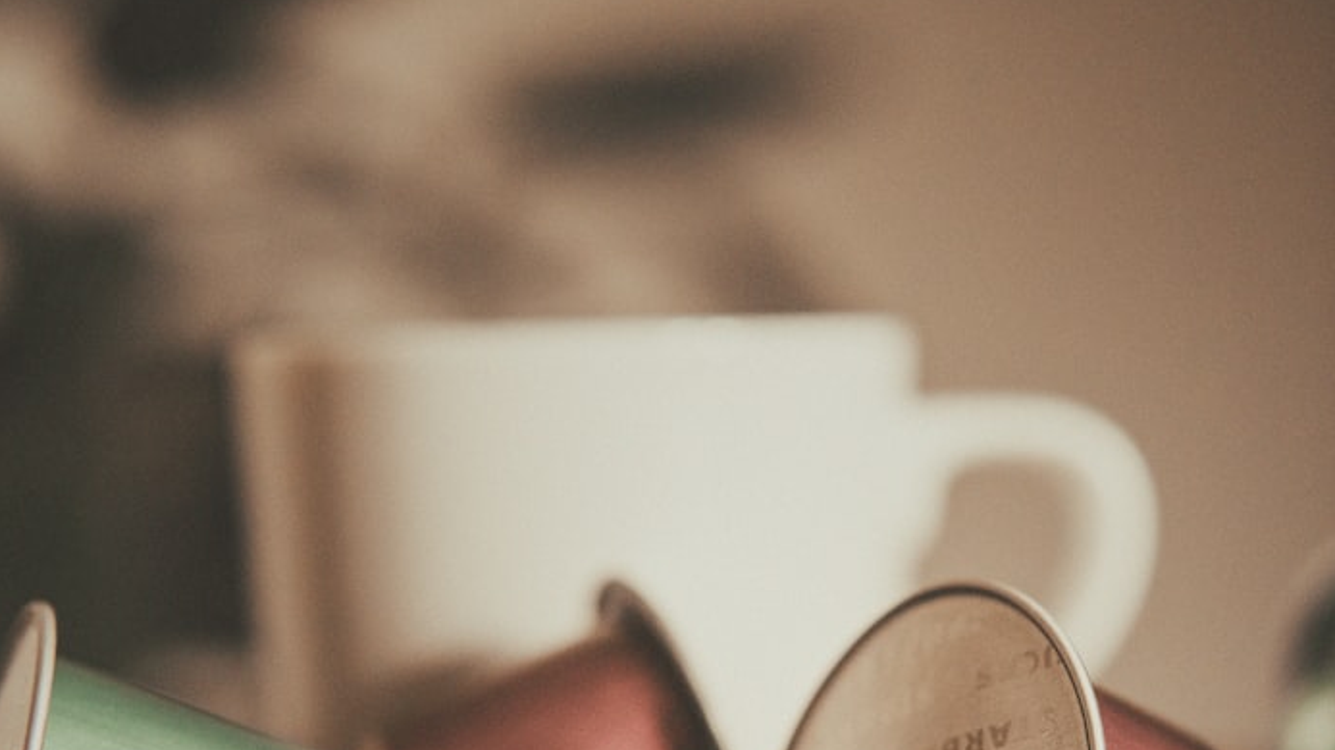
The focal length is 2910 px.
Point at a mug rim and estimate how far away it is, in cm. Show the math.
Location: (553, 332)
Edge pixels: (230, 344), (912, 326)
Size in the image = sqrt((912 - 230)**2 + (344 - 326)**2) = 682 px
Physical size ~ 6.4 cm
Distance from the camera = focal length * physical size / size in the image = 2910 * 6.4 / 682 = 27.3 cm
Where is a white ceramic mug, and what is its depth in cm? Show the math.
Location: (632, 492)
Edge pixels: (247, 515), (1149, 492)
Size in the image = sqrt((1149 - 247)**2 + (515 - 492)**2) = 902 px
Physical size ~ 8.5 cm
Distance from the camera = focal length * physical size / size in the image = 2910 * 8.5 / 902 = 27.4 cm
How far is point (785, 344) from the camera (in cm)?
27.3
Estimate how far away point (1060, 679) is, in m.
0.224
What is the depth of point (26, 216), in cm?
35.7
